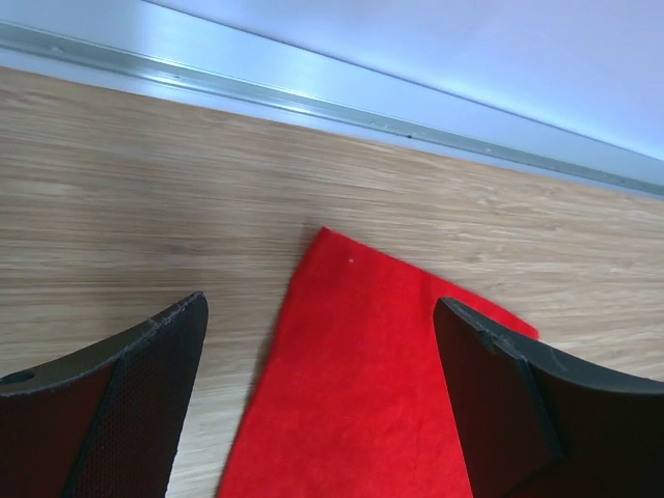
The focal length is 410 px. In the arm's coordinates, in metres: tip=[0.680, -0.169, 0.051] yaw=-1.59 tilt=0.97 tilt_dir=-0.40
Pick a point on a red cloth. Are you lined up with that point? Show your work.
Red cloth: at (349, 419)
Where the gripper would land if lowered straight down: (295, 294)
Offset right in the image ≈ 0.027 m
Offset up in the image ≈ -0.059 m
Image right, in the arm's axes = (cos(yaw), sin(yaw)) = (cos(-1.59), sin(-1.59)) = (-0.019, -1.000)
Image up, in the arm's axes = (-sin(yaw), cos(yaw)) = (1.000, -0.019)
Move = offset right * image right + offset up * image up = 0.027 * (-0.019, -1.000) + (-0.059) * (1.000, -0.019) = (-0.060, -0.026) m
New position = tip + move = (0.680, -0.169) + (-0.060, -0.026) = (0.620, -0.195) m
Distance to move = sqrt((-0.060)^2 + (-0.026)^2) = 0.065 m
Lined up (within 0.02 m)? 0.065 >= 0.02, so no
